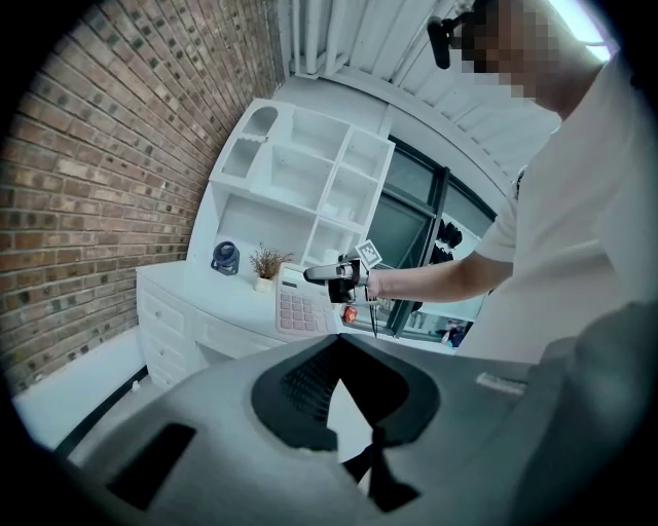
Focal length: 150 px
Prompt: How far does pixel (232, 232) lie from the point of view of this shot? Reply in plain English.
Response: The range from the camera to pixel (232, 232) is 40.9 inches.

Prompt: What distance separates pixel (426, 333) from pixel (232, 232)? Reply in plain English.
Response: The Euclidean distance from pixel (426, 333) to pixel (232, 232) measures 105.3 inches.

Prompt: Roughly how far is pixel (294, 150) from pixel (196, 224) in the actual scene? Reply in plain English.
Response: The straight-line distance between pixel (294, 150) and pixel (196, 224) is 28.8 inches.

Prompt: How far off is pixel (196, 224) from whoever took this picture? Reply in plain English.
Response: From the lens, pixel (196, 224) is about 29.2 inches away.

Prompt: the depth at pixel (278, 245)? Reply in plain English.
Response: The distance between the camera and pixel (278, 245) comes out to 43.0 inches.

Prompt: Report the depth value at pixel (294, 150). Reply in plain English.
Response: Looking through the camera, pixel (294, 150) is about 30.9 inches away.

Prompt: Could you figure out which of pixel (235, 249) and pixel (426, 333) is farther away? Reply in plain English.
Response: Between pixel (235, 249) and pixel (426, 333), the greater distance from the camera belongs to pixel (426, 333).

